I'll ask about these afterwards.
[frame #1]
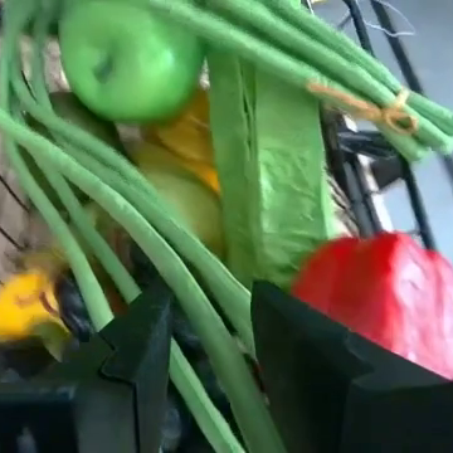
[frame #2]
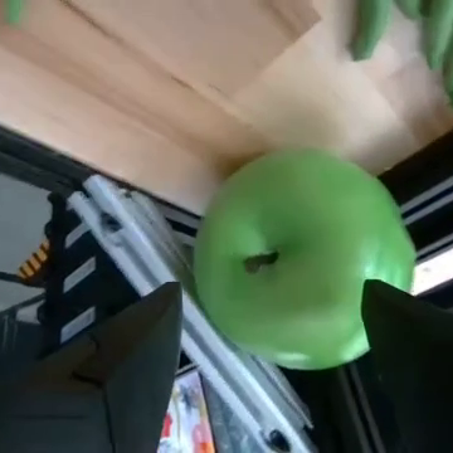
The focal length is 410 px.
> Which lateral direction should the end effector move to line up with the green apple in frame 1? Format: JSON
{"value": "left"}
